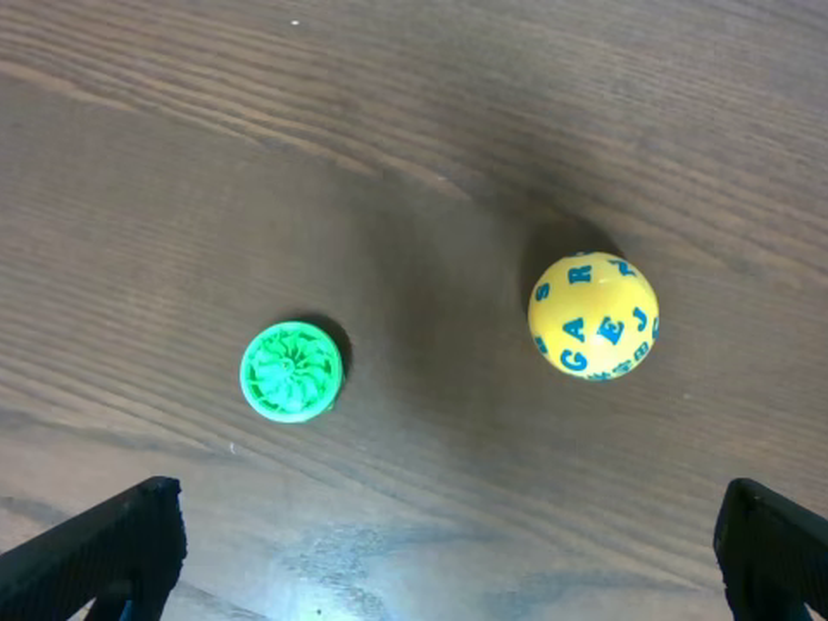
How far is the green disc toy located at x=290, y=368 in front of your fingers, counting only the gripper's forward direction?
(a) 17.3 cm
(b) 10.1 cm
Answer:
(a)
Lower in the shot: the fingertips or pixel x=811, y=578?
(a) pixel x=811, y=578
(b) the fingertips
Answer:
(a)
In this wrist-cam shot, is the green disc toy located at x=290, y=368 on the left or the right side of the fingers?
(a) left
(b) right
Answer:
(a)
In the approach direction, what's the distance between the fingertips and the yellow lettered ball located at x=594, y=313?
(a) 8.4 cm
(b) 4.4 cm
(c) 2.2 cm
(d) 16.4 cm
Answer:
(d)
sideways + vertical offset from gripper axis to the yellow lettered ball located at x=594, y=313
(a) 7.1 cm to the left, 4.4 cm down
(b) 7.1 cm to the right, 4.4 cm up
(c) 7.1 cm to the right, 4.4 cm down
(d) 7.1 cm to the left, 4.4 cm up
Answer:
(c)
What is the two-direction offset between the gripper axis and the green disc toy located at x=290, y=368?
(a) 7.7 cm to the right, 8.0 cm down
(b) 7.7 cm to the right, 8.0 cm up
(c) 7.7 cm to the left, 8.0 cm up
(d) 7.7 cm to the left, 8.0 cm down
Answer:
(d)
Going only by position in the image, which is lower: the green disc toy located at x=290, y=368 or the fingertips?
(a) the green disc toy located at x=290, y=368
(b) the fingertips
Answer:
(b)
